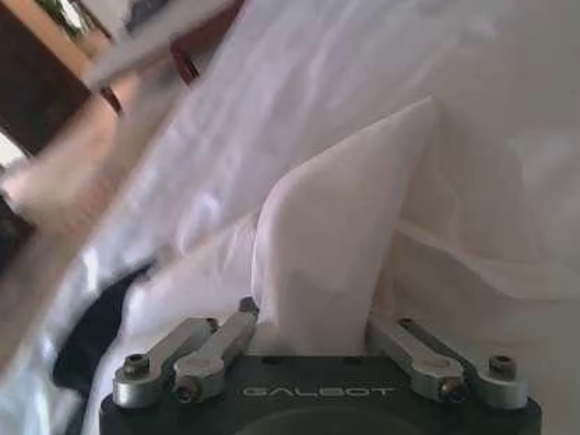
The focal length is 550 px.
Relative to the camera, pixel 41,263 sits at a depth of 281 cm.
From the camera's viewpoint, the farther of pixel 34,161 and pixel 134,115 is pixel 34,161.
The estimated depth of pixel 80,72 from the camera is 488 cm.
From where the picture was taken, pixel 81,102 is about 487 cm away.
